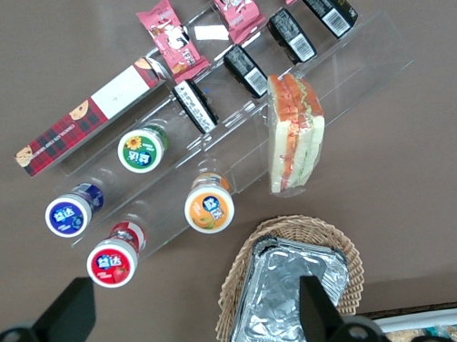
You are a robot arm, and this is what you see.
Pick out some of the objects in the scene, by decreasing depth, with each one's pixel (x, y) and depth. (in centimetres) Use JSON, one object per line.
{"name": "red plaid cookie box", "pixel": [145, 74], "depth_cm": 47.7}
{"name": "small black box", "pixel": [187, 93], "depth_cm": 45.3}
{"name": "round-lidded plastic jar", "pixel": [68, 215], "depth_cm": 45.0}
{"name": "small black box", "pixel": [237, 61], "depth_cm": 44.6}
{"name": "small black box", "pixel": [287, 33], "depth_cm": 44.2}
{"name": "round-lidded plastic jar", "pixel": [142, 150], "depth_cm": 43.7}
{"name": "round-lidded plastic jar", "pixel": [113, 262], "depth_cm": 39.7}
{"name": "round-lidded plastic jar", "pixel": [209, 206], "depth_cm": 38.9}
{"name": "packaged sandwich", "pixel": [296, 118], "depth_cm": 35.9}

